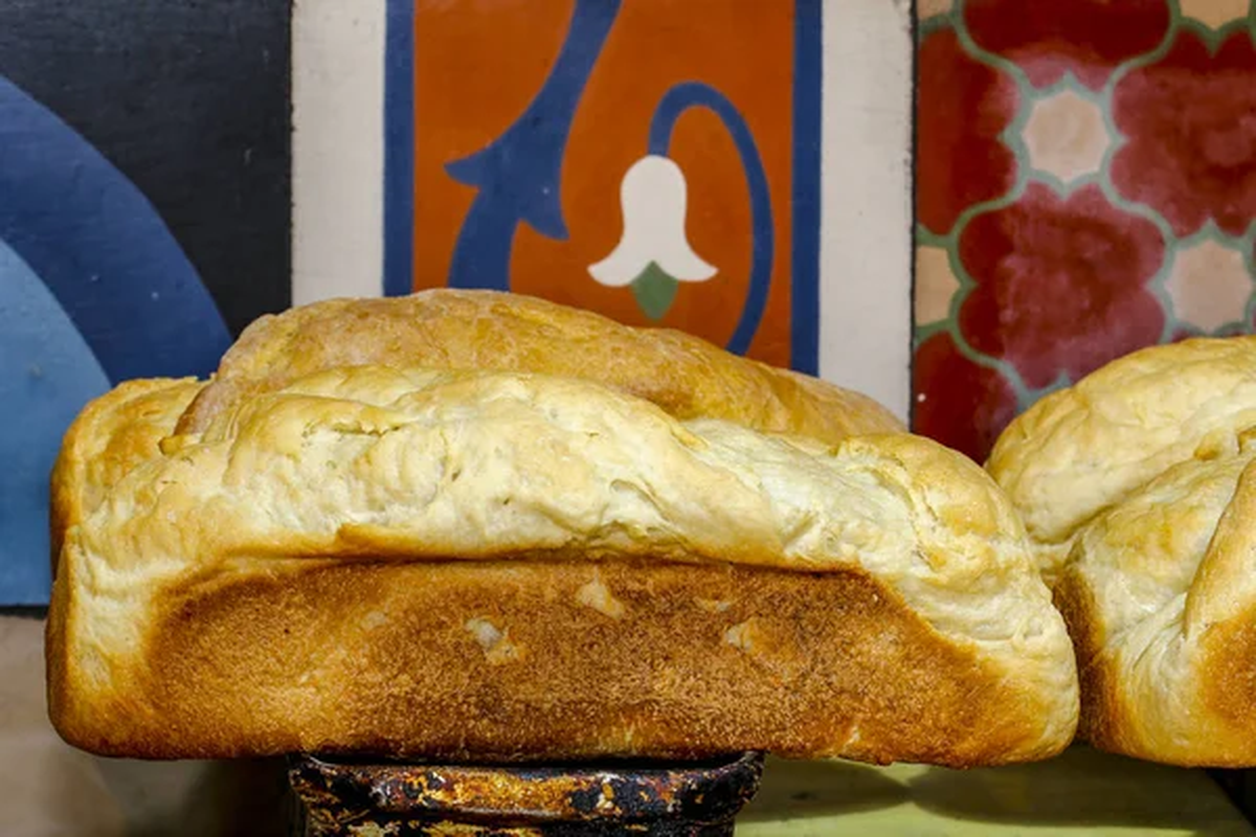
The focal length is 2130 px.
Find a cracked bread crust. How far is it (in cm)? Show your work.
Location: (551, 584)
Edges: (65, 568), (1053, 609)
Size in pixels = √((1053 - 65)² + (609 - 568)²) = 989 px
Physical size ≈ 27.5 cm
Depth = focal length × physical size / size in pixels = 2130 × 27.5 / 989 = 59.2 cm
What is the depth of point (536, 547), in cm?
57.8
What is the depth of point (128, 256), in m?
0.76
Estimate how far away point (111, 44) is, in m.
0.75
